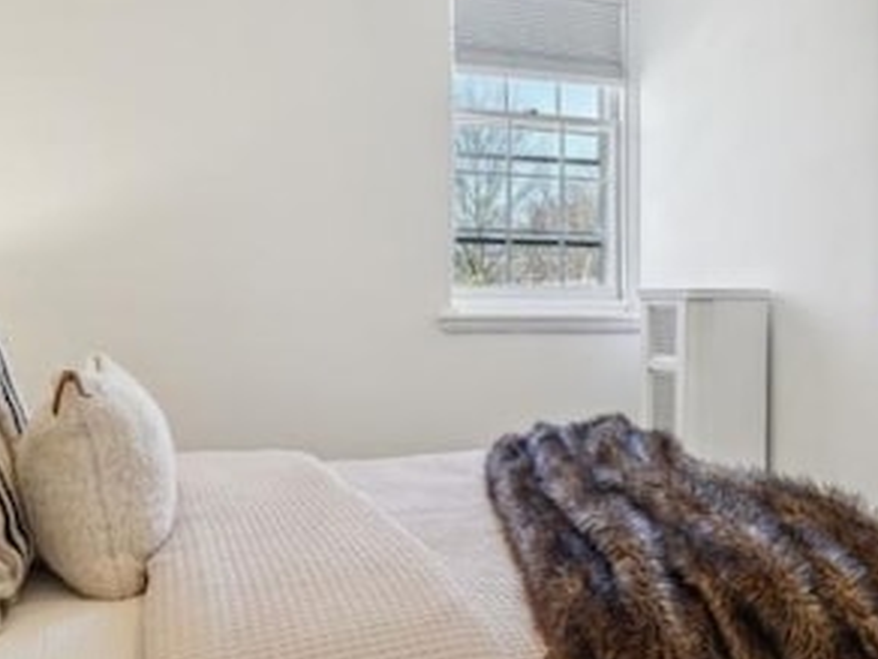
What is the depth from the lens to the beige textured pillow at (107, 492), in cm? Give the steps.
Opposite edges: (86, 359), (134, 597)
Physical size across the view ≈ 32.5 cm
Size in pixels = √((134 − 86)² + (597 − 359)²) = 243 px
Focal length ≈ 950 px
Depth = focal length × physical size ÷ size in pixels = 950 × 32.5 ÷ 243 = 127.1 cm
